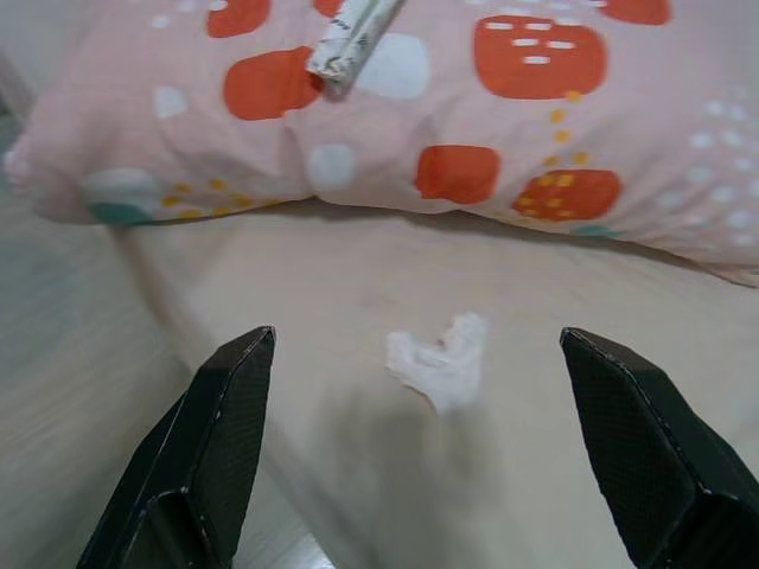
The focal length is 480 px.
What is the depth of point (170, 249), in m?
0.415
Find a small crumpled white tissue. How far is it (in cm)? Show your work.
Location: (438, 358)
Edge pixels: (397, 378), (483, 356)
Apparent span = √((483 - 397)² + (378 - 356)²) = 89 px
Actual span ≈ 6.7 cm
Depth = focal length × actual span / apparent span = 480 × 6.7 / 89 = 36.1 cm
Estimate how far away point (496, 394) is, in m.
0.352
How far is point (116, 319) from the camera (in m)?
0.867
